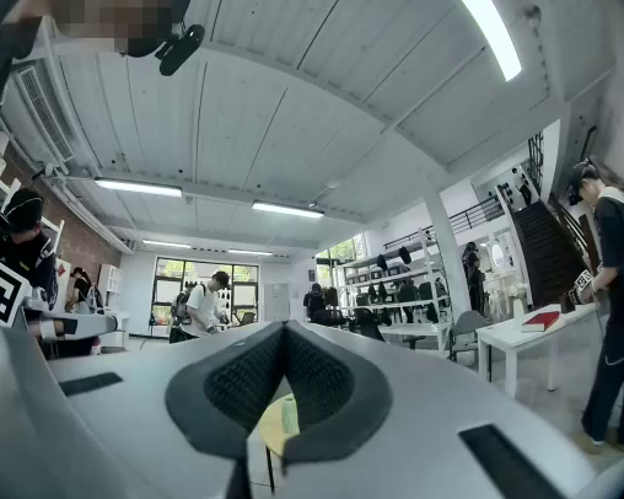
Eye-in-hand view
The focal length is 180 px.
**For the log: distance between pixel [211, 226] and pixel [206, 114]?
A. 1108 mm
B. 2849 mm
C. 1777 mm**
B

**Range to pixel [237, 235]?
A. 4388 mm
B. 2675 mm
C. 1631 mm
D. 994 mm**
A

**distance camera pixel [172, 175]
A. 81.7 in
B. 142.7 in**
A

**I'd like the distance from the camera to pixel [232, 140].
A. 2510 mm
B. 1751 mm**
B

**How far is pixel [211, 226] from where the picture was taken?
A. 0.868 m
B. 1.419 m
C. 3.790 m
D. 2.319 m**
C

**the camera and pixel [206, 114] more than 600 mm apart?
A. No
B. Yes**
B

